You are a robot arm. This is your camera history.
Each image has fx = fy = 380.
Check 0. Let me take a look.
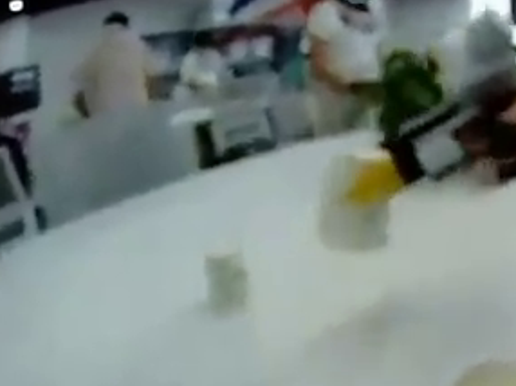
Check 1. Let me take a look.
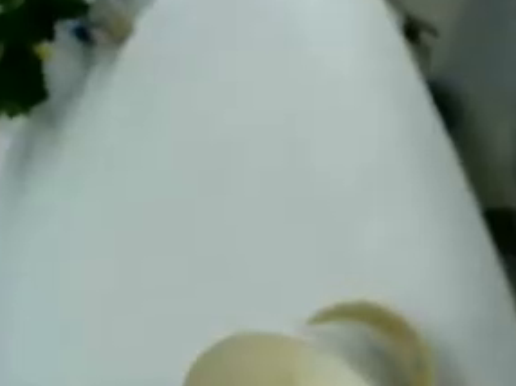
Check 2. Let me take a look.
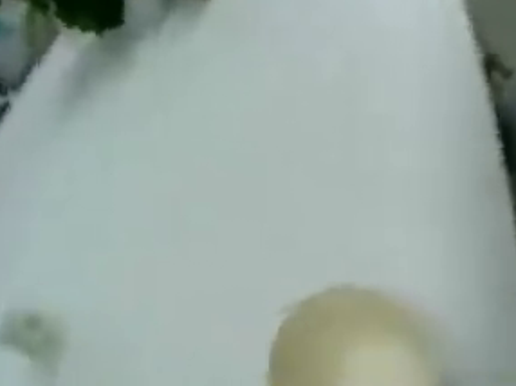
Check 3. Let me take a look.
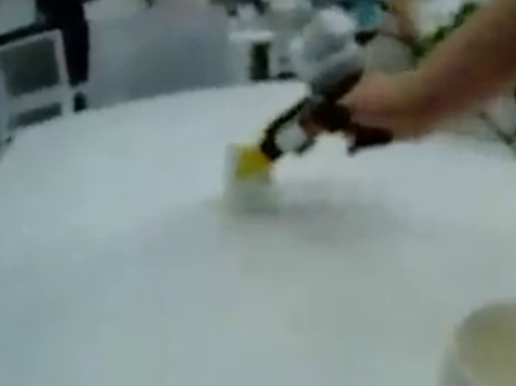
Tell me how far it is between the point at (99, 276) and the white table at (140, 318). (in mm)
86
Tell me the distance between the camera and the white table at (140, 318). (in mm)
324
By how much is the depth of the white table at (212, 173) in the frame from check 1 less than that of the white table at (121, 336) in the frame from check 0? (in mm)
105
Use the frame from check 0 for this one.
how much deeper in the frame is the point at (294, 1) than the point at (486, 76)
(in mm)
5457
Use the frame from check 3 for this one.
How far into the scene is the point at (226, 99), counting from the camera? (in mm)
1000
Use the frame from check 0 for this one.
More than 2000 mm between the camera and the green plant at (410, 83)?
No.
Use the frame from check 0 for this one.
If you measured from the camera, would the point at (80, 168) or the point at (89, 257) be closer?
point at (89, 257)
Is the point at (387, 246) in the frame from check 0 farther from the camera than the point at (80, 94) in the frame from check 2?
No.
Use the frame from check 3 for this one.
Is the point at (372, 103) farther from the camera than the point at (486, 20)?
Yes.
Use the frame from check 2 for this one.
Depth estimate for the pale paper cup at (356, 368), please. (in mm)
134
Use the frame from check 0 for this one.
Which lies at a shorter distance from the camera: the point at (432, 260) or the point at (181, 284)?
point at (432, 260)
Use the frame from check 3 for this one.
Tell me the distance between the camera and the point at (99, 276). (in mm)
379
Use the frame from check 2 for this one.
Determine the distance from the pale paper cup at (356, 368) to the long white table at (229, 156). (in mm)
280
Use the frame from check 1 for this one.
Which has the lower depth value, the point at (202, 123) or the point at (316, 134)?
point at (316, 134)
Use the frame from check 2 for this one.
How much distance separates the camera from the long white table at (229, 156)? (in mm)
386
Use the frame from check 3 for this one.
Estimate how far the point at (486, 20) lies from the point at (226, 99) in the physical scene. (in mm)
800
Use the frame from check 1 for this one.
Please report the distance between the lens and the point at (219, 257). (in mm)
335
